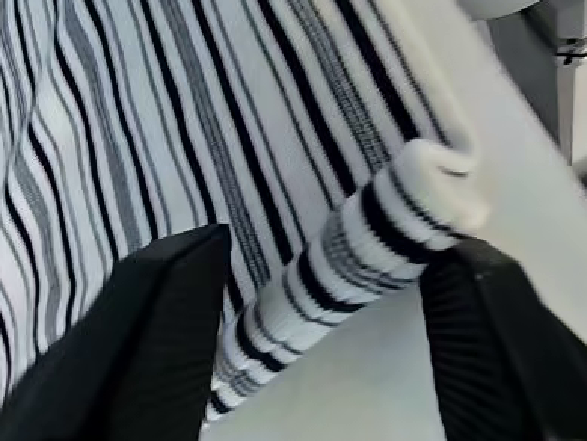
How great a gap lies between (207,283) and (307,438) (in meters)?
0.041

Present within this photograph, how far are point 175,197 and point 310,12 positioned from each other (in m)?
0.062

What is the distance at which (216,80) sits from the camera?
0.128 meters

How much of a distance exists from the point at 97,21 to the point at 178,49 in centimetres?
4.5

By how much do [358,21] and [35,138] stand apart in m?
0.124

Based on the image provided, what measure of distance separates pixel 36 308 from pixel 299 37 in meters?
0.122

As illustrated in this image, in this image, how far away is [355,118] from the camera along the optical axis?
0.337 ft

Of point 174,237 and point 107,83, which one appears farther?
point 107,83

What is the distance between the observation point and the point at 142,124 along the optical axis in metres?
0.144

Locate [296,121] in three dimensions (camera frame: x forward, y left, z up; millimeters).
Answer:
(111, -1, 24)

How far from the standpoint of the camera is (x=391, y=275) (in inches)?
3.25

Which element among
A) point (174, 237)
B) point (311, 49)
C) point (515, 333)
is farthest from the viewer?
point (311, 49)

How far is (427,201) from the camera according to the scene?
0.075m

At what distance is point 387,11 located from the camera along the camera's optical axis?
101 mm

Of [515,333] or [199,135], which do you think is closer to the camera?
[515,333]

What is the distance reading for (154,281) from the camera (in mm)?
72

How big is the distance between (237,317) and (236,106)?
0.181 ft

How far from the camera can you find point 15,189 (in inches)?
6.71

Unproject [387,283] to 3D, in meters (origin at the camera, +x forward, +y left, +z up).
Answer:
(0.084, -0.017, -0.012)

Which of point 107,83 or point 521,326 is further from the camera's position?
point 107,83

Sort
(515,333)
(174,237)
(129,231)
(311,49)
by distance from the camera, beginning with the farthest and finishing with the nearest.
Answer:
1. (129,231)
2. (311,49)
3. (174,237)
4. (515,333)

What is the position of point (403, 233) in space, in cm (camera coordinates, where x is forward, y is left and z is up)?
(7.7, -1.9, -0.2)

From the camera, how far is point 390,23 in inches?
3.94
